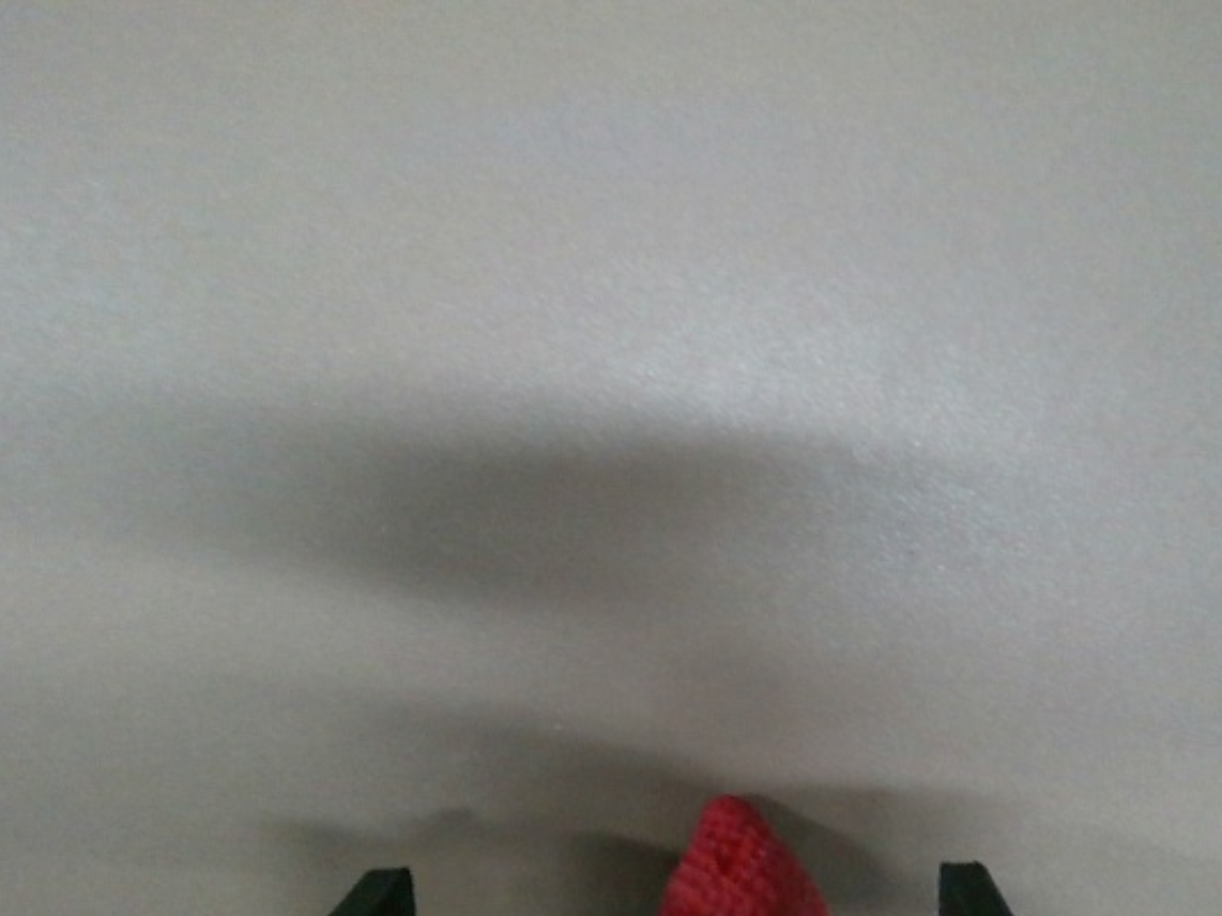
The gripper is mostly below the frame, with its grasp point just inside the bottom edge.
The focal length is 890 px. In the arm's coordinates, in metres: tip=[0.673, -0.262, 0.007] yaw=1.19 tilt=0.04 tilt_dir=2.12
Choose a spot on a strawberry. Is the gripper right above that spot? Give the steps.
Strawberry: pixel (744, 914)
Where the gripper would land: (679, 880)
Error right in the image: about 0.011 m
Error up in the image: about -0.001 m
Image right, in the arm's axes = (cos(yaw), sin(yaw)) = (cos(1.19), sin(1.19)) = (0.372, 0.928)
Image up, in the arm's axes = (-sin(yaw), cos(yaw)) = (-0.928, 0.372)
Move = error right * image right + error up * image up = 0.011 * (0.372, 0.928) + (-0.001) * (-0.928, 0.372) = (0.005, 0.010) m
Target = tip + move = (0.673, -0.262) + (0.005, 0.010) = (0.678, -0.252) m
Distance to move = sqrt(0.005^2 + 0.010^2) = 0.011 m
Lined up (within 0.02 m)? 0.011 < 0.02, so yes
